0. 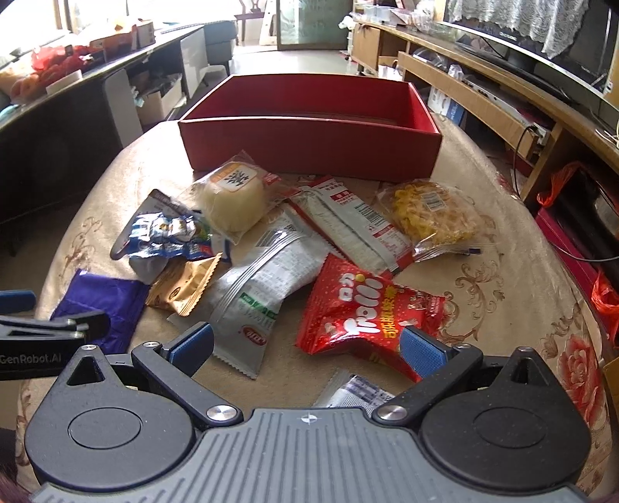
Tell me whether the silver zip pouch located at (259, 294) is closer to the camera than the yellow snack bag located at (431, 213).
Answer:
yep
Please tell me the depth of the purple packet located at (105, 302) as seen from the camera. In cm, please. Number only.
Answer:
20
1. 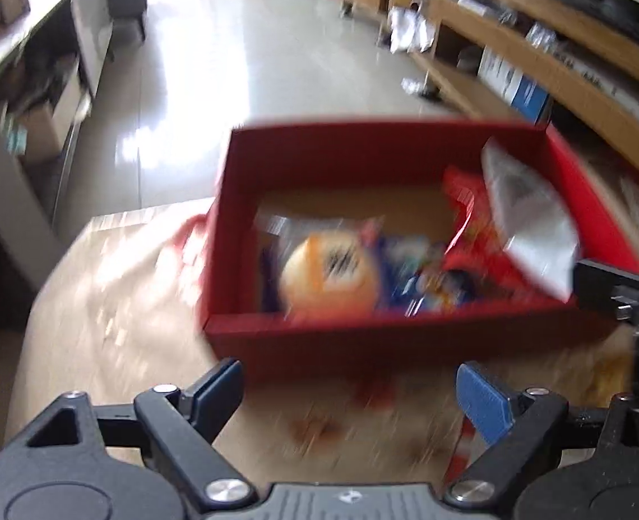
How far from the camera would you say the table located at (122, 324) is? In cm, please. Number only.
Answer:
27
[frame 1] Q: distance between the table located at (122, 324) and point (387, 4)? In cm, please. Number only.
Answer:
129
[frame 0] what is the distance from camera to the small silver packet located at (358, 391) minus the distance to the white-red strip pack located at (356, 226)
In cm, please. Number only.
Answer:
-9
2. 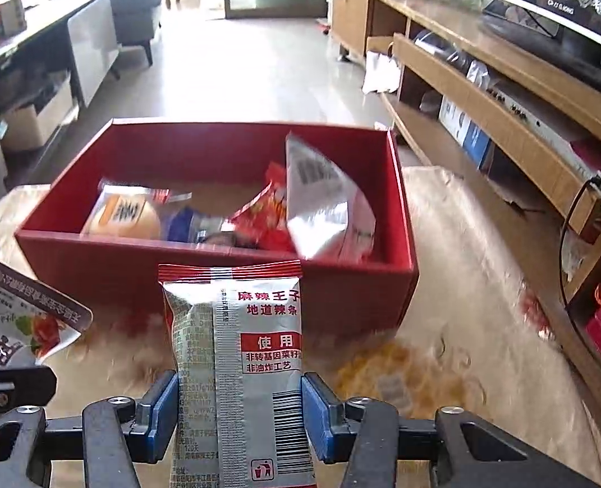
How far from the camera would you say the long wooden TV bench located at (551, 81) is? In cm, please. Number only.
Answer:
49
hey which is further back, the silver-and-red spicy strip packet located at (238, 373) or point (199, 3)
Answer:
point (199, 3)
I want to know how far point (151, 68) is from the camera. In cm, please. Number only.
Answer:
157
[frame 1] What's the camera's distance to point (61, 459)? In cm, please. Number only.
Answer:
6
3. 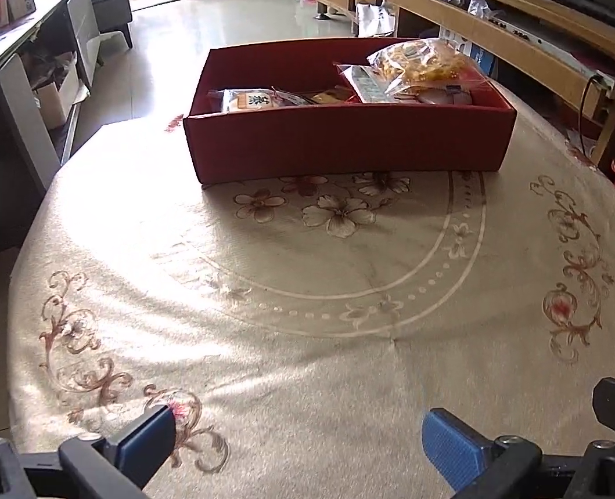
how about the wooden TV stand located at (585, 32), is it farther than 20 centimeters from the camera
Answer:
yep
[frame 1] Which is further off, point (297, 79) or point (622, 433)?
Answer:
point (297, 79)
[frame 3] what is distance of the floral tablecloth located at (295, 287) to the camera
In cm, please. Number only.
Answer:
29
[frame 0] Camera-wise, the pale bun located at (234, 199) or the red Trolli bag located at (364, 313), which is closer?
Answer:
red Trolli bag
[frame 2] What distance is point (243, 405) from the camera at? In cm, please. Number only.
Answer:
13
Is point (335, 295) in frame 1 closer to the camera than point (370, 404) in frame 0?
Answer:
nope
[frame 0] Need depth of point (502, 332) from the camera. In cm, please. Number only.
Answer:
20
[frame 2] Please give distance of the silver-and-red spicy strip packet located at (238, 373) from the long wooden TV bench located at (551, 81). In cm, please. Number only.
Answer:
59
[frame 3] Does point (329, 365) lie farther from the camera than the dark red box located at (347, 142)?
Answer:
nope
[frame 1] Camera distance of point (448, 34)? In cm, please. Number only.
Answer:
87
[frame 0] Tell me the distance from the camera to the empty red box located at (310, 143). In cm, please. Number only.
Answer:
28
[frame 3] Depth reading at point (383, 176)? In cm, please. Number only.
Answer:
38
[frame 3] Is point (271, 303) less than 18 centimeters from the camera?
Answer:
nope
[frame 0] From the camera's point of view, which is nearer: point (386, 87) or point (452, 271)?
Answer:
point (452, 271)
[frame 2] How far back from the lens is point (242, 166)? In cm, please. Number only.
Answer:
40
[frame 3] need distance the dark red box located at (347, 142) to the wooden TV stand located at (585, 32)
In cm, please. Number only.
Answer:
49
